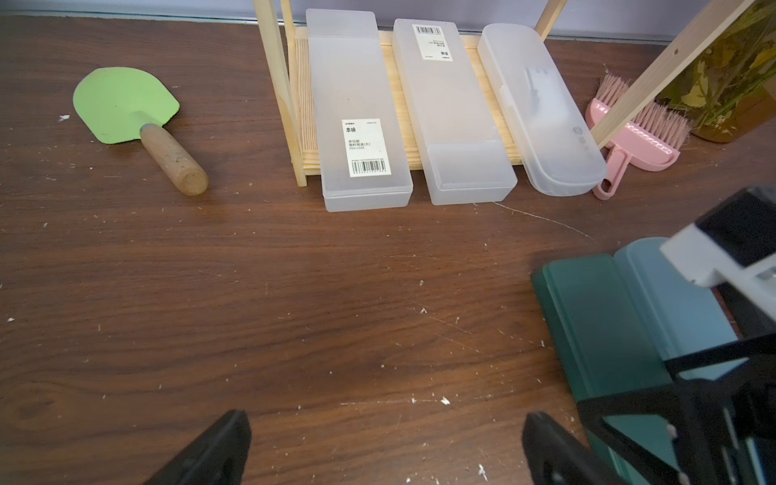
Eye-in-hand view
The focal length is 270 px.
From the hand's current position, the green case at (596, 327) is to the right.
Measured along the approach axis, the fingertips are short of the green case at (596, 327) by 0.115 meters.
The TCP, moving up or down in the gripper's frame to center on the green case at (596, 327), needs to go 0.061 meters down.
